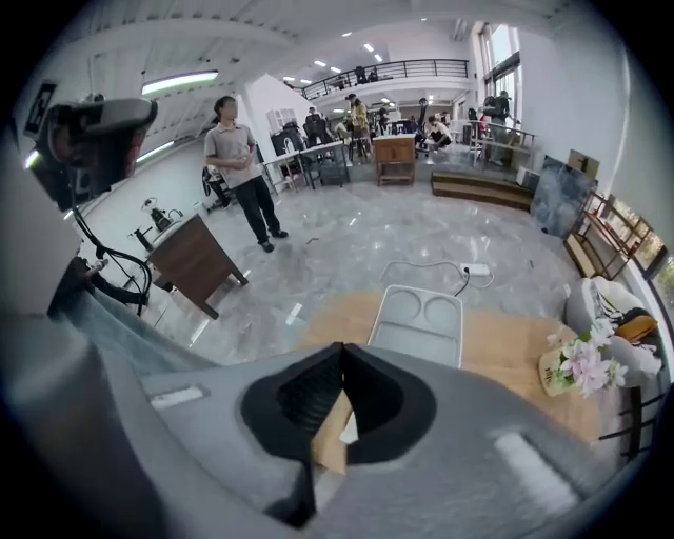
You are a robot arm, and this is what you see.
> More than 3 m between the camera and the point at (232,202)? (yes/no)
yes
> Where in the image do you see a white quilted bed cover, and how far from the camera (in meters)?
no white quilted bed cover visible
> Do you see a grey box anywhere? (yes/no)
yes
